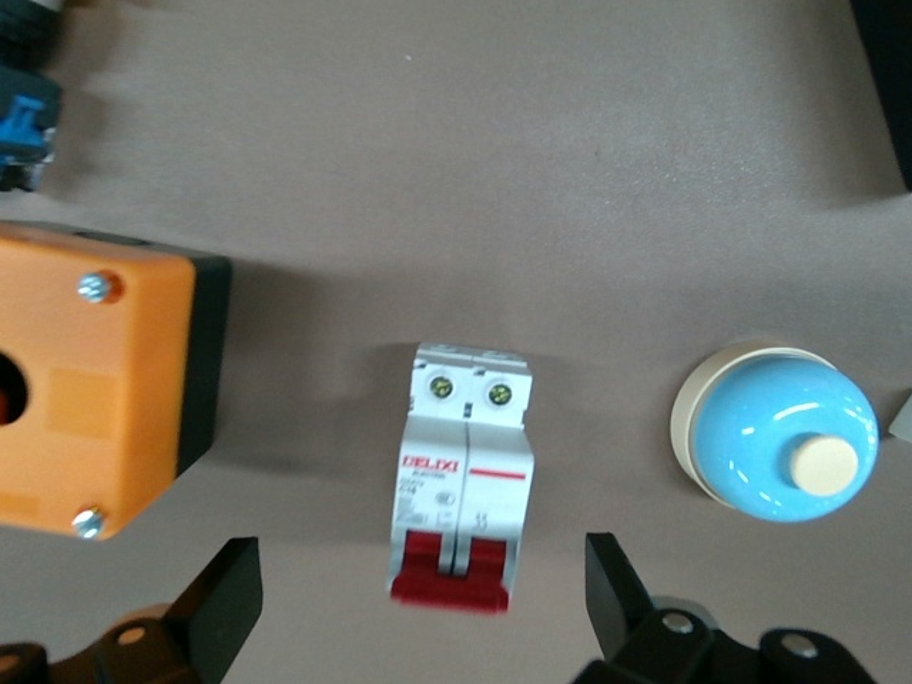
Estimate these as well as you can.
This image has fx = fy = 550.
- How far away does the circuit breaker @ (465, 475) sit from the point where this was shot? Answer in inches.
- 5.7 in
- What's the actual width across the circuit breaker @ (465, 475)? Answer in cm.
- 3.5 cm
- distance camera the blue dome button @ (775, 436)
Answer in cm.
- 17.3 cm
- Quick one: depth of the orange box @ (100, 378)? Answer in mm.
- 140 mm
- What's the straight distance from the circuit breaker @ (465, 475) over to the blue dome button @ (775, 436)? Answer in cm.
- 10.3 cm
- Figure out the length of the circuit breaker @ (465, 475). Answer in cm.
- 7.6 cm
